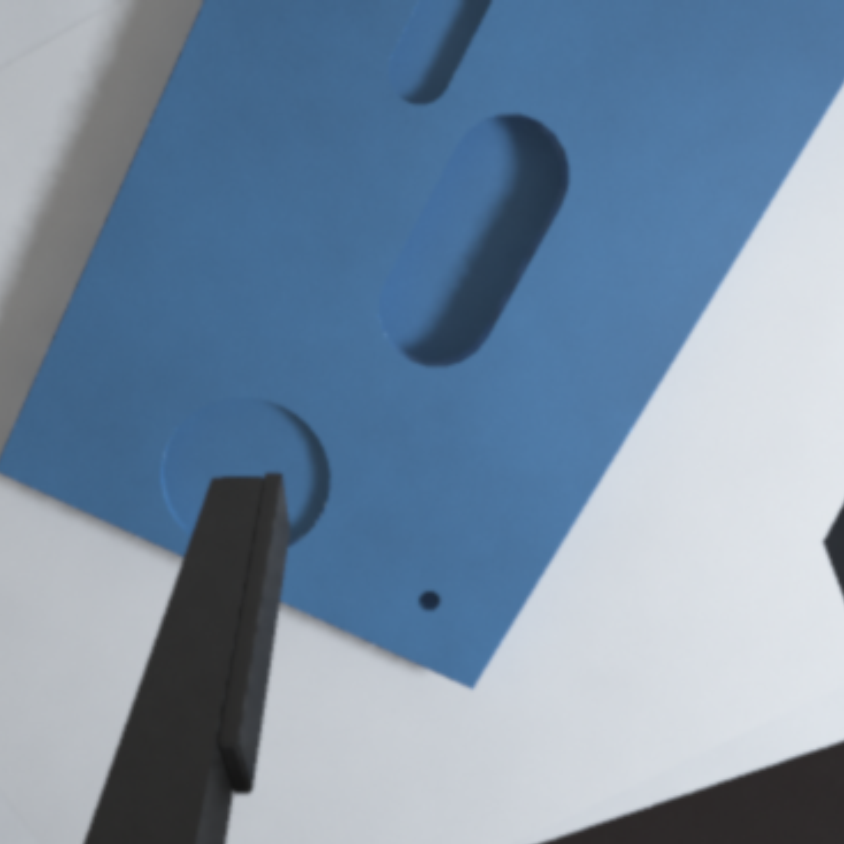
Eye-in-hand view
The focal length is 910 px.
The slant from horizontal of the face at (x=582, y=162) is 0 deg.
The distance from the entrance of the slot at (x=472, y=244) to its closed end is 0.009 m.
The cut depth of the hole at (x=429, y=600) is 0.005 m.
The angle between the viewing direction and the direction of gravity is 15 deg.
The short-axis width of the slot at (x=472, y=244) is 0.030 m.
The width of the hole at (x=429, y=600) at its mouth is 0.006 m.
